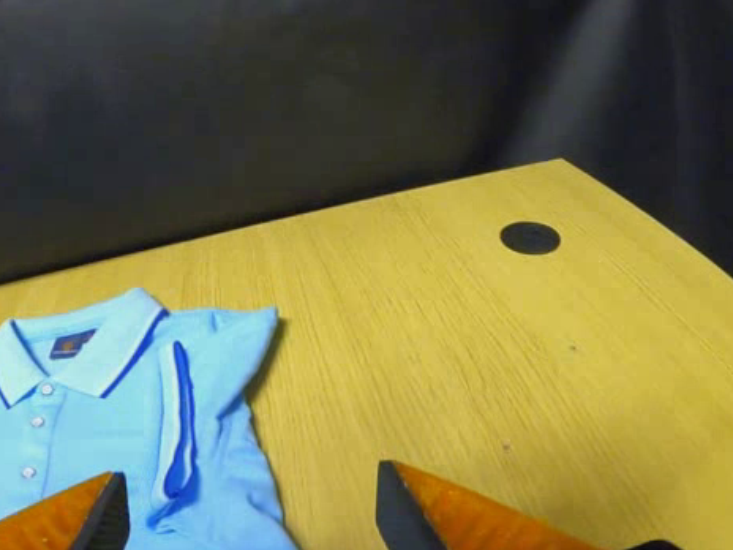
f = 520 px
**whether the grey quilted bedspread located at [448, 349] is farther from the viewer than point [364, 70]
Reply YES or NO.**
The camera can't see the grey quilted bedspread from here.

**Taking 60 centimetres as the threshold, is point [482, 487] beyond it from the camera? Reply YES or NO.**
NO.

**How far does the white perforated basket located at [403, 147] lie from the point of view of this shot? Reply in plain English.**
This photo doesn't show any white perforated basket.

